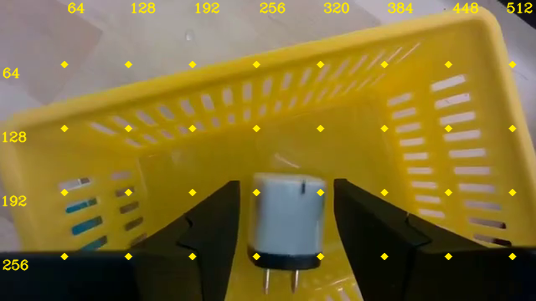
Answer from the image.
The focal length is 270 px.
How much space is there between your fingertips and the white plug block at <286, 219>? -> 1.4 centimeters
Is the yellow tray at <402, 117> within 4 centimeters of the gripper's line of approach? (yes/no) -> no
